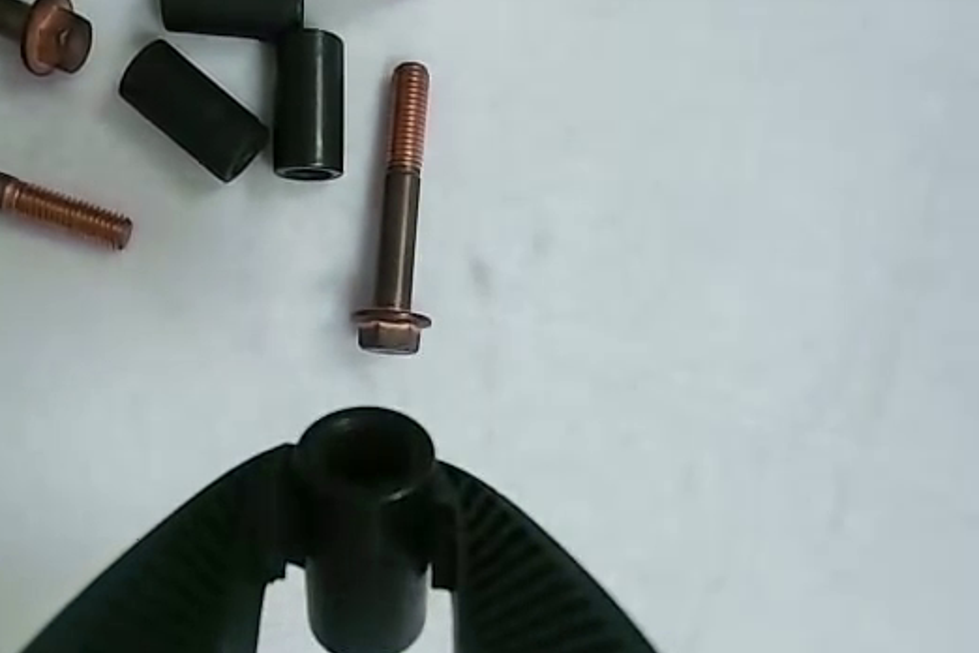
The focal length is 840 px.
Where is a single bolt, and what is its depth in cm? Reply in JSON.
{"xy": [402, 211], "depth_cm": 21.3}
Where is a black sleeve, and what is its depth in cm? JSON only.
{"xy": [366, 577], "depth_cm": 12.1}
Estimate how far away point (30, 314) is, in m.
0.21
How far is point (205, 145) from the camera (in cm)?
20.5
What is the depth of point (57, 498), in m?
0.21
